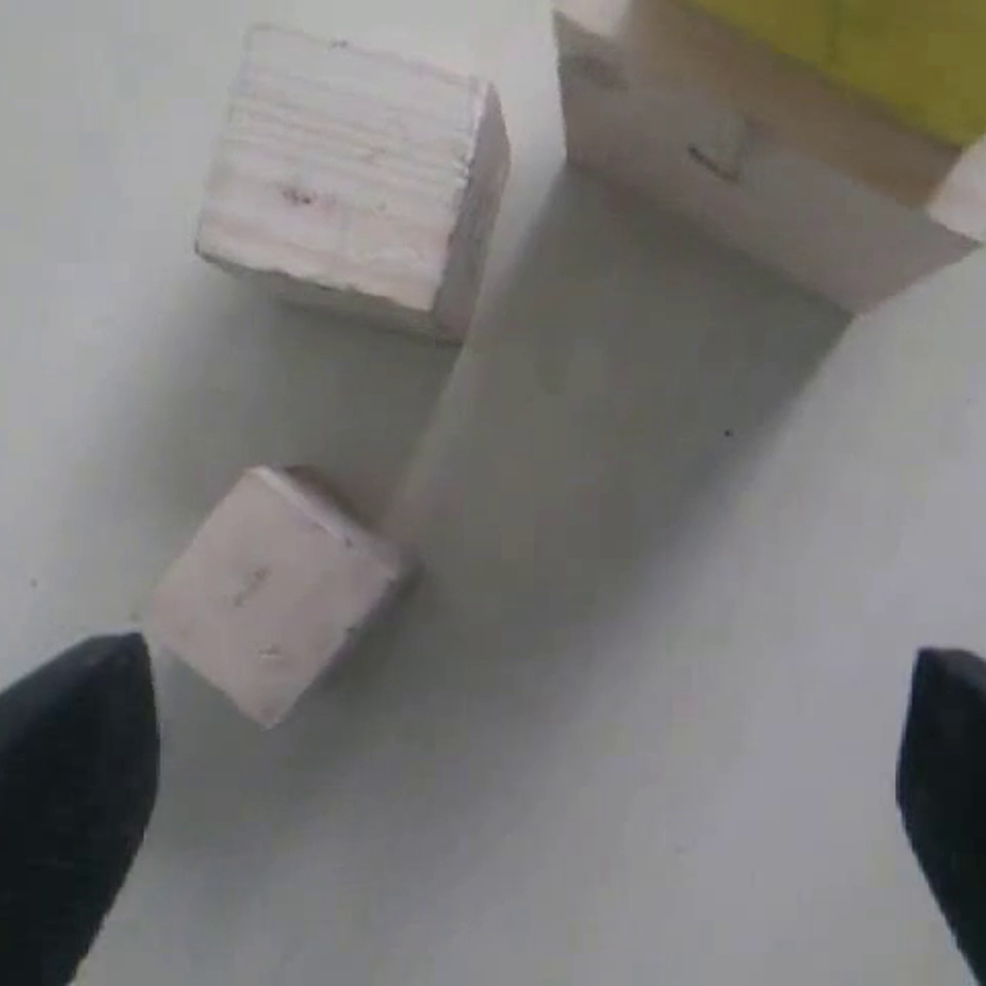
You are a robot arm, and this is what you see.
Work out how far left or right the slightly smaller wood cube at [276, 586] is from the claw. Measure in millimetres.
Probably 54 mm left.
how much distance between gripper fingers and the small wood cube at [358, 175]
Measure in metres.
Close to 0.122 m.
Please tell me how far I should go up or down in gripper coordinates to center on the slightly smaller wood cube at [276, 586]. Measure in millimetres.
The gripper should go 28 mm down.
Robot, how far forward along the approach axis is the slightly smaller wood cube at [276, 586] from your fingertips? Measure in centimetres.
Approximately 8.4 cm.
